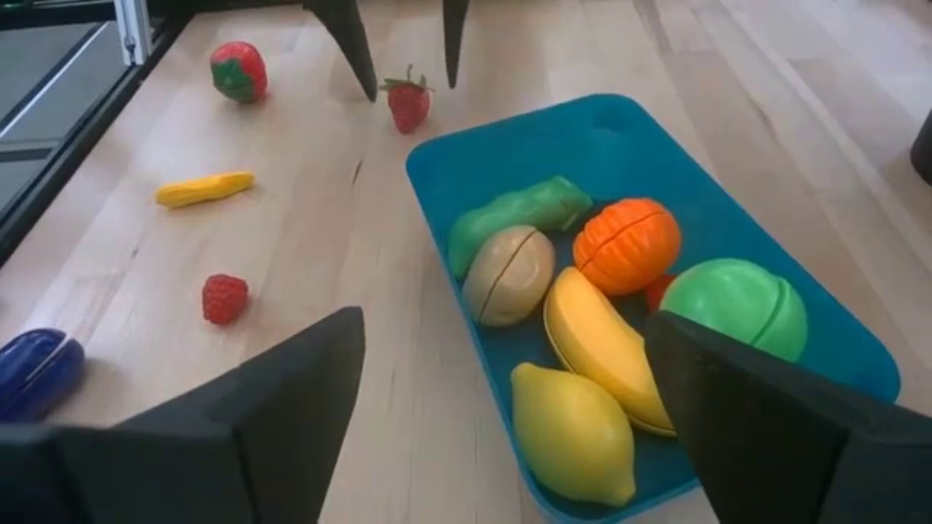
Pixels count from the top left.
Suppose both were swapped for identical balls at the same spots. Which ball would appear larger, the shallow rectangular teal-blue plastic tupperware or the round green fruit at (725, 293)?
the round green fruit

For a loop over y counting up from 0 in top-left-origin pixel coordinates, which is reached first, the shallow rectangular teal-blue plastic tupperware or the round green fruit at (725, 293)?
the shallow rectangular teal-blue plastic tupperware

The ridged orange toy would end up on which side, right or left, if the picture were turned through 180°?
left

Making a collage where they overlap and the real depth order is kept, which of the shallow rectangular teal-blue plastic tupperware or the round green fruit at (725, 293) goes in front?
the round green fruit

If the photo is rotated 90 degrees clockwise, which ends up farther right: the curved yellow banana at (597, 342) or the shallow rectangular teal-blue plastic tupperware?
the shallow rectangular teal-blue plastic tupperware

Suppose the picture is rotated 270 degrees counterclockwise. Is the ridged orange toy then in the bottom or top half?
bottom

